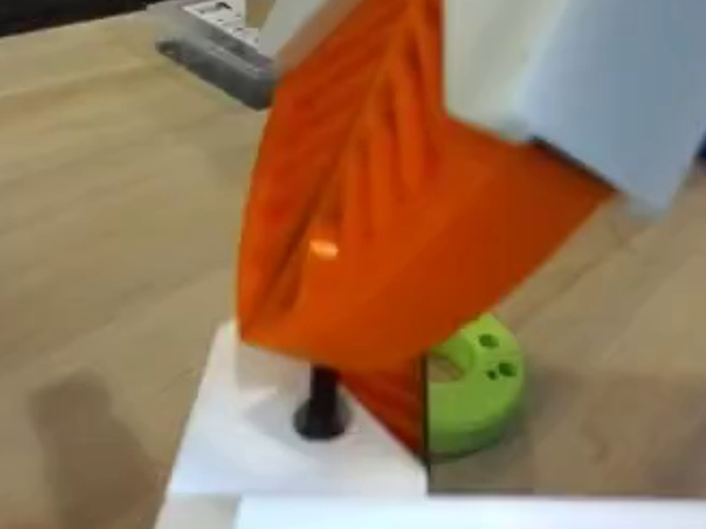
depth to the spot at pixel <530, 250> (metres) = 0.124
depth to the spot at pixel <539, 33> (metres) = 0.103
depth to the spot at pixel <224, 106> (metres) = 0.559
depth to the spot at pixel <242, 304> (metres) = 0.159
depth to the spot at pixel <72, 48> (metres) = 0.604
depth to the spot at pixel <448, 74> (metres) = 0.115
